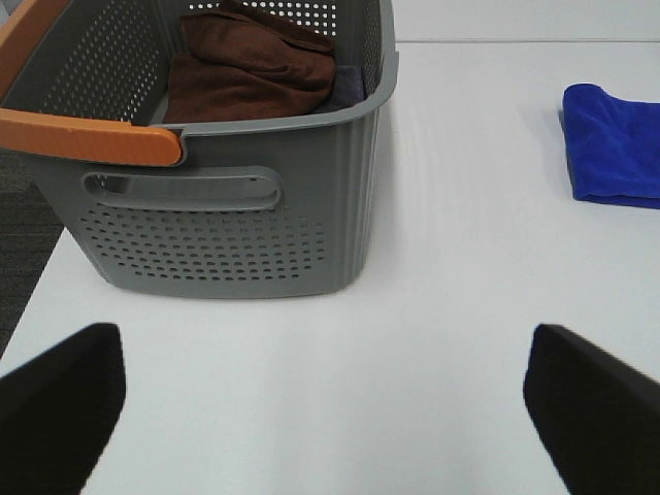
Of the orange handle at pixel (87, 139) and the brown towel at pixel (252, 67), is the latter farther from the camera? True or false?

True

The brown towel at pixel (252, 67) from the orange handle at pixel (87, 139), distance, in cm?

Approximately 29.2 cm

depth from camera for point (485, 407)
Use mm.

Approximately 360 mm

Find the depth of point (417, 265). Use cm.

Approximately 44.1 cm

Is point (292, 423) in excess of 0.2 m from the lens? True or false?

True

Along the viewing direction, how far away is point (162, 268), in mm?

Approximately 390 mm

